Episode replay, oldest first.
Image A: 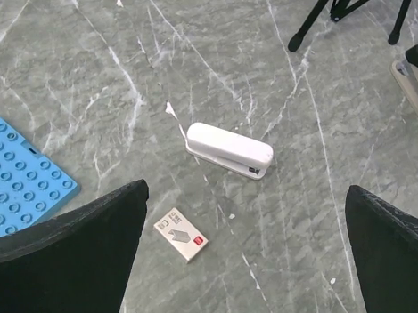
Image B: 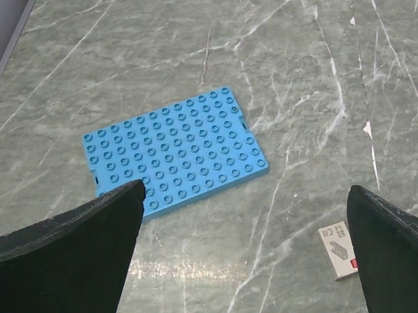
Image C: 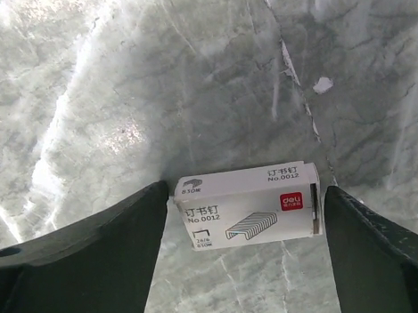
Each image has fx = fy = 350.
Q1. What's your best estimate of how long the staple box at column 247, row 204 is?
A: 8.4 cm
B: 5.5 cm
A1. B

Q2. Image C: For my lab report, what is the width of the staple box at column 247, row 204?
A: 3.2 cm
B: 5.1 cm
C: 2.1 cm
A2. A

